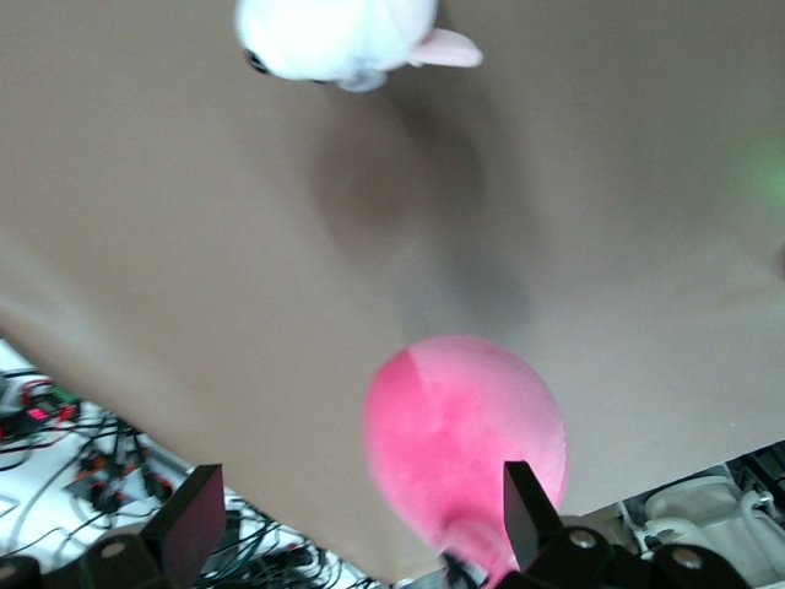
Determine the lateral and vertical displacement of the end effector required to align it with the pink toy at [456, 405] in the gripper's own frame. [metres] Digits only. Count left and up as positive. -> [-0.055, -0.036]
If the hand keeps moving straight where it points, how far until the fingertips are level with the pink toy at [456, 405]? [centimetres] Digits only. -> 16.4
